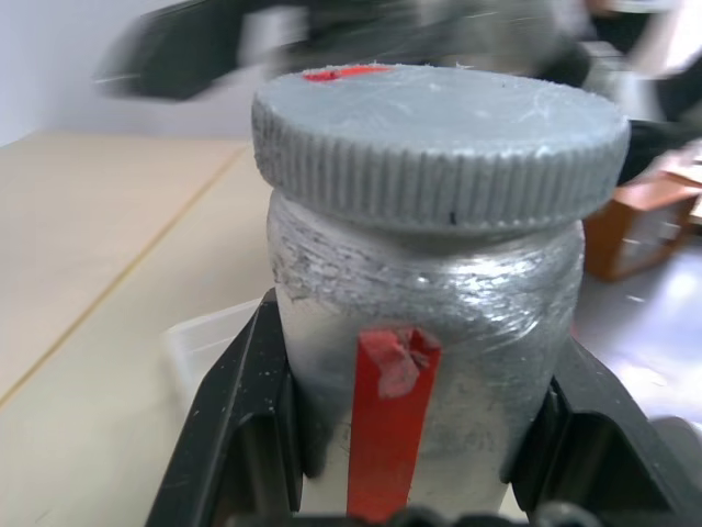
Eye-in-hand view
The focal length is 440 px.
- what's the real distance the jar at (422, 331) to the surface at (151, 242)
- Approximately 17.0 inches.
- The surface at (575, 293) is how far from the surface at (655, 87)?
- Approximately 12.7 inches.
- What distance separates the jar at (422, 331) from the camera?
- I'd estimate 2.1 inches.
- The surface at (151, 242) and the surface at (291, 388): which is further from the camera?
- The surface at (151, 242) is further away.
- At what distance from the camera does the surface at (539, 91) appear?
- Maybe 2.6 inches.
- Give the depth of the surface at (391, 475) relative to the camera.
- 2.5 inches.
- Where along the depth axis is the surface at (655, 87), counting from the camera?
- It's roughly 11.6 inches from the lens.
